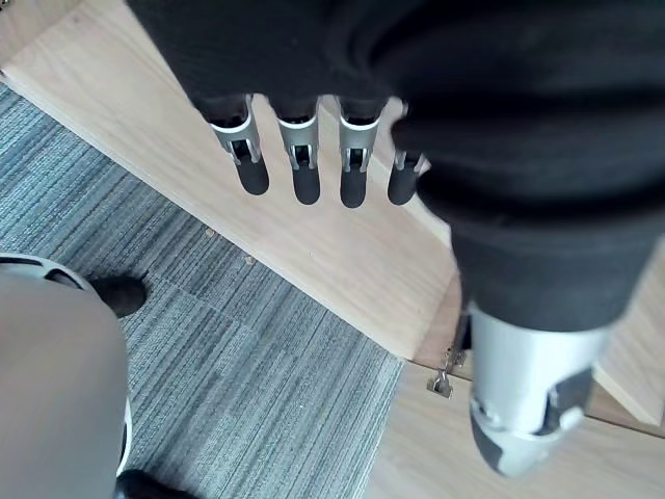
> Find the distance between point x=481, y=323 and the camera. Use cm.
I'd estimate 6.7cm.
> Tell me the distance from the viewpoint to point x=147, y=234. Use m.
Depth: 0.544m.
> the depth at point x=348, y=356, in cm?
That's 69.1cm.
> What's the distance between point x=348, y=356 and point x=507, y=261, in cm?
The distance is about 67.3cm.
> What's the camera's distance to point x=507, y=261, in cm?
5.4cm or so.
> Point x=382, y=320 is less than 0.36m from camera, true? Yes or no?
No
